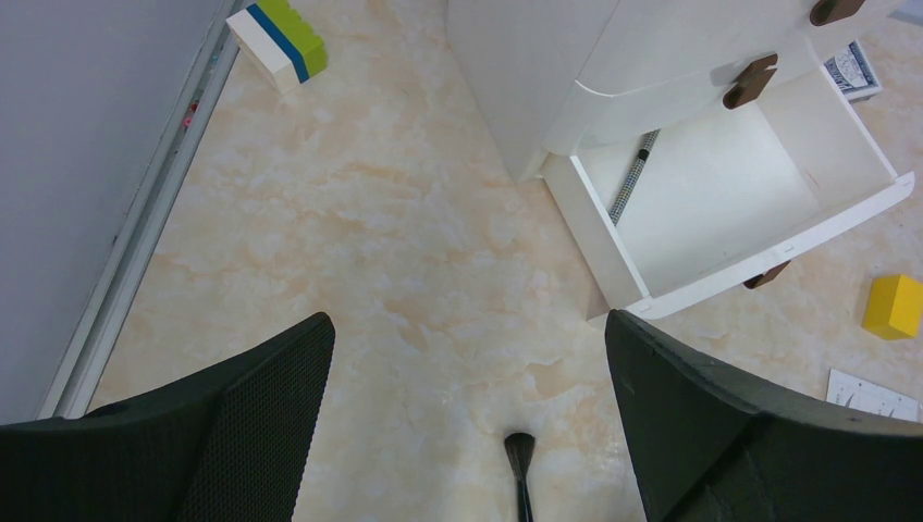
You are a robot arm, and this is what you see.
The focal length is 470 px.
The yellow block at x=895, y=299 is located 437mm from the end effector's fingertips.
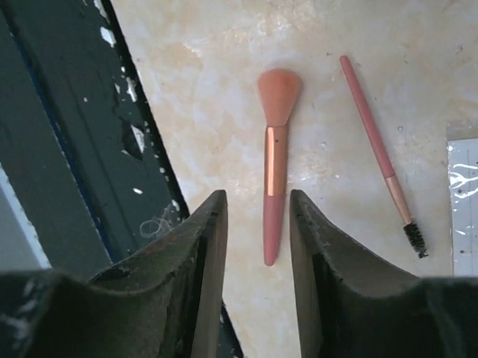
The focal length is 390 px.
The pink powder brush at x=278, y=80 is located 78mm from the end effector's fingertips.
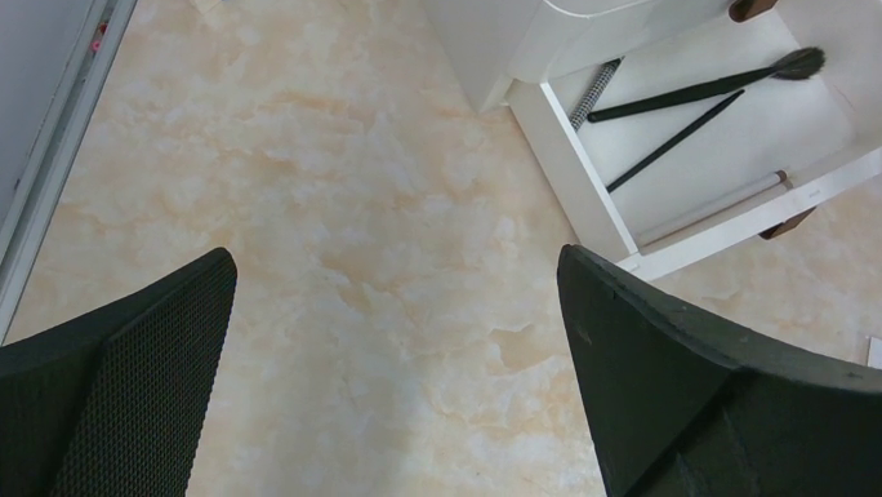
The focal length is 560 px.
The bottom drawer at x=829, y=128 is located 413mm from the end effector's fingertips.
